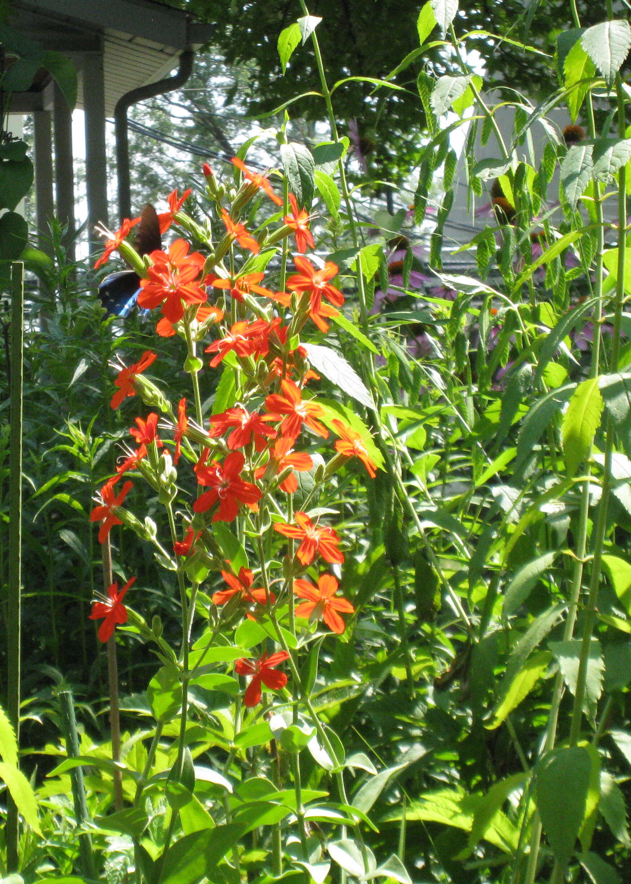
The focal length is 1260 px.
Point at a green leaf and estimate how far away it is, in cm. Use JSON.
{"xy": [563, 794], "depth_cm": 80.4}
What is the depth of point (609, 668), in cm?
88.9
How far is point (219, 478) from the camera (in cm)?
81.8
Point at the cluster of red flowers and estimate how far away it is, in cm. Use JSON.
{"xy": [240, 423], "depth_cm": 83.2}
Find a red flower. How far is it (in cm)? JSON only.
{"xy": [172, 281], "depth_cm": 85.3}
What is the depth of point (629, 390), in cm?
81.6
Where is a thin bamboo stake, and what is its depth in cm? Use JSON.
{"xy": [14, 539], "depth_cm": 75.5}
